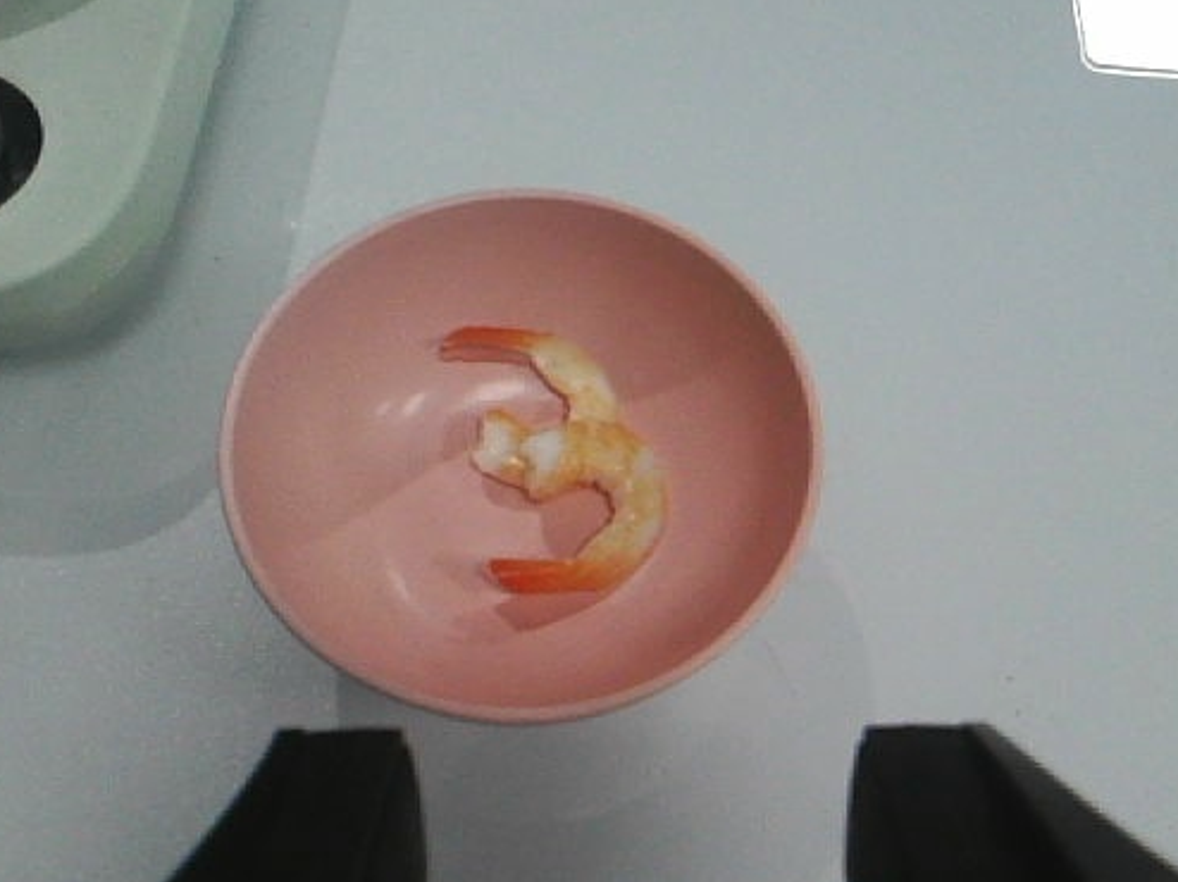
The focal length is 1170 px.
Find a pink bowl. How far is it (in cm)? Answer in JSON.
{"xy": [368, 525], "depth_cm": 30.7}
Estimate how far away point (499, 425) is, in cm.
31.8
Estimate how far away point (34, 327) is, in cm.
29.9
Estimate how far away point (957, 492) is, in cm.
33.4
